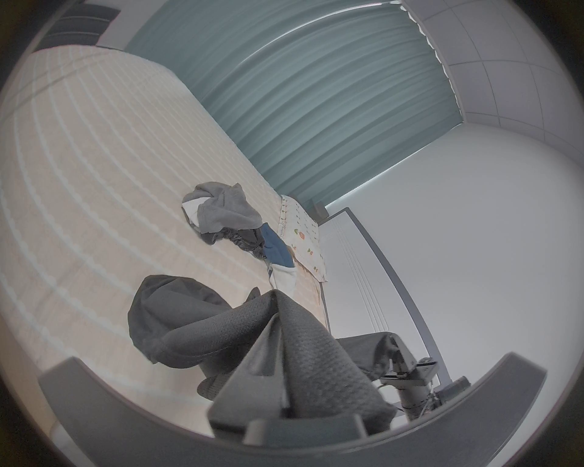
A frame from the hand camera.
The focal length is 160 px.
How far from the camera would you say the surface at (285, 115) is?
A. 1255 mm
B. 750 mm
A. 1255 mm

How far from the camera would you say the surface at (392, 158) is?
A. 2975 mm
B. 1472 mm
B. 1472 mm

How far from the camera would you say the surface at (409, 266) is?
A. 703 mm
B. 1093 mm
A. 703 mm

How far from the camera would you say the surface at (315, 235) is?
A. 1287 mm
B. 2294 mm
A. 1287 mm

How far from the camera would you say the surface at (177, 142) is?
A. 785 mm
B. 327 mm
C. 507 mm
C. 507 mm

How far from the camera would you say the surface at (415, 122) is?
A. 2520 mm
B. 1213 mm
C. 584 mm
B. 1213 mm

